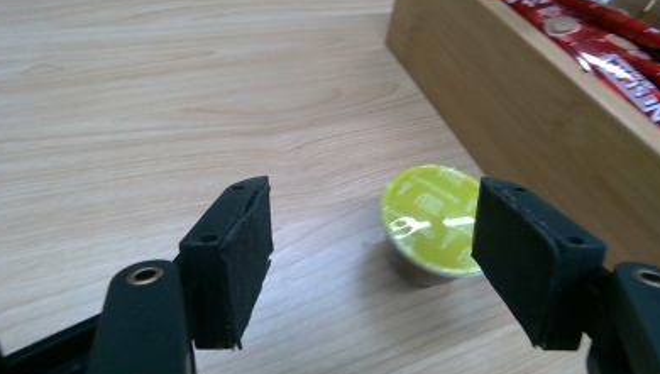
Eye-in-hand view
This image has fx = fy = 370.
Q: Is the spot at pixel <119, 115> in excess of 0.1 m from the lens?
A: yes
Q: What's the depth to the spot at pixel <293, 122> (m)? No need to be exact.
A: ~0.22 m
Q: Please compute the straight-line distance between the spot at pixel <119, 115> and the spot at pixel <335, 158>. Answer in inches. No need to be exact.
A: ~5 in
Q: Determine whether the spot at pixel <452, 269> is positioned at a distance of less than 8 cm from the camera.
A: no
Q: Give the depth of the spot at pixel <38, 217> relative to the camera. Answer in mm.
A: ~169 mm
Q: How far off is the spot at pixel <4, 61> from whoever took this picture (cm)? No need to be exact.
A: ~23 cm
